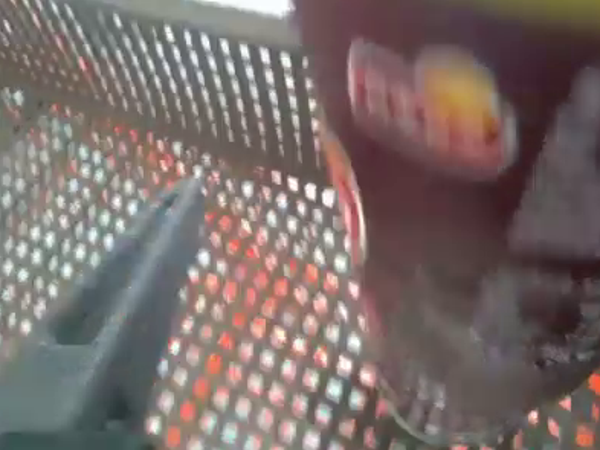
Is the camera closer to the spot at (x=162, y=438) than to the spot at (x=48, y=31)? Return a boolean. True
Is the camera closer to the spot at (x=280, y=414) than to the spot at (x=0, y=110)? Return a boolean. True
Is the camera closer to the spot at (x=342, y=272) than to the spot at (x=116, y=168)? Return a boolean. True
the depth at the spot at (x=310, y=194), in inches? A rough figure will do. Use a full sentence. The z-distance from the camera to the spot at (x=310, y=194) is 10 inches.
